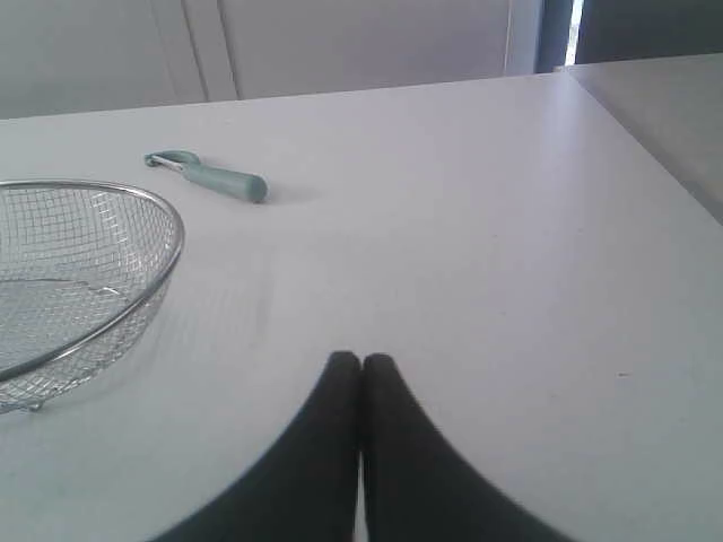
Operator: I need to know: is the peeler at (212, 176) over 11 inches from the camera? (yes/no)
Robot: Yes
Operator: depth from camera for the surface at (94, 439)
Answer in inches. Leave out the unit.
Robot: 12
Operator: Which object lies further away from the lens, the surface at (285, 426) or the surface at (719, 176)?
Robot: surface at (719, 176)
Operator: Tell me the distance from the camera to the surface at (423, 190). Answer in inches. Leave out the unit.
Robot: 19
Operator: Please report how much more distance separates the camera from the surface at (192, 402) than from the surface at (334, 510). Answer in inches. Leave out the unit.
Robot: 10
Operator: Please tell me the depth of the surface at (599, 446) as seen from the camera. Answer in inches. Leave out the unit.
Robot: 11
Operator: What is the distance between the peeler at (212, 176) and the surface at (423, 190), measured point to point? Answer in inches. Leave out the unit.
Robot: 8
